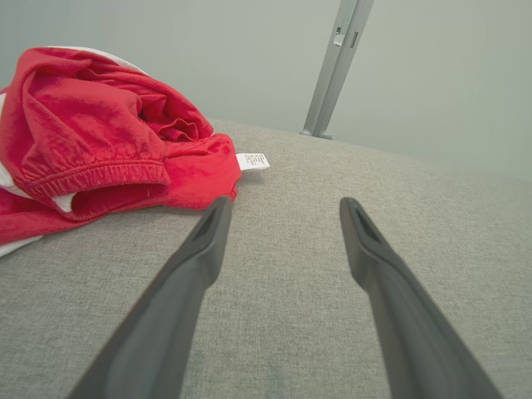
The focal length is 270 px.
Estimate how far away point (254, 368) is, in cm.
16.0
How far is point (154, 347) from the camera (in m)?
0.058
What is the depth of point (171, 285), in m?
0.068
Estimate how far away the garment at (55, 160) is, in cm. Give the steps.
True size ≈ 12.1 cm
Endpoints: (21, 55), (77, 227)
Size in pixels = sqrt((77 - 21)^2 + (227 - 55)^2) = 181 px
Depth = focal length * true size / size in pixels = 270 * 12.1 / 181 = 18.0 cm
